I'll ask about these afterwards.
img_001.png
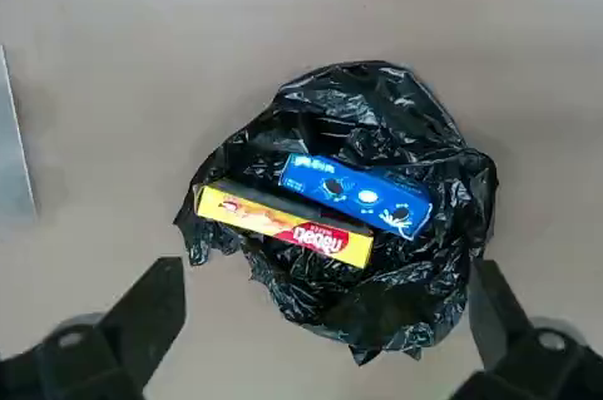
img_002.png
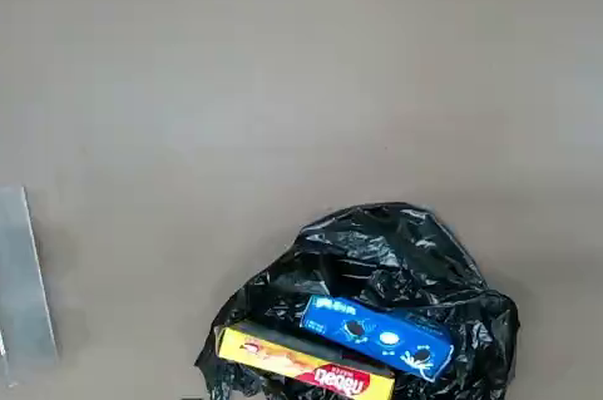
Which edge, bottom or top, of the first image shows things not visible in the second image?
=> Bottom.
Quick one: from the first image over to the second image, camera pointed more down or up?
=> Up.
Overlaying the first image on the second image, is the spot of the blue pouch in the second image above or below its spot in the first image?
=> Below.
